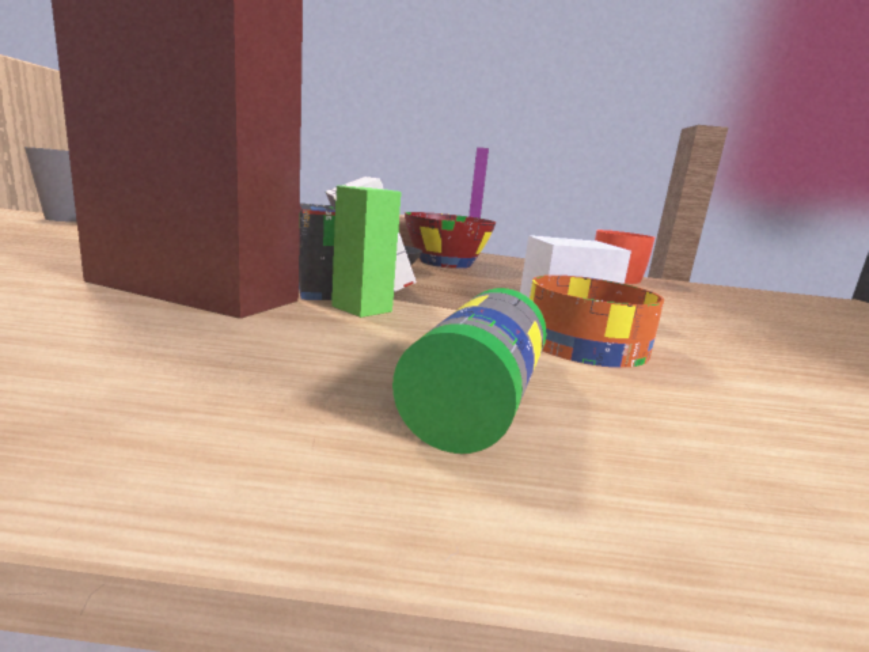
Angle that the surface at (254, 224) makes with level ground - 90°
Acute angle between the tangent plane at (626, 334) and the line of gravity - 0°
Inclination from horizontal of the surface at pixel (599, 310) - 90°
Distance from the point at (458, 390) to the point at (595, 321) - 163 mm
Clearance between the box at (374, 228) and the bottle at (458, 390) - 103 mm
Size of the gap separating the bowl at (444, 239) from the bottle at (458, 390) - 293 mm
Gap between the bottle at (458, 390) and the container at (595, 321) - 15 mm
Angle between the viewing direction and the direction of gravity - 73°
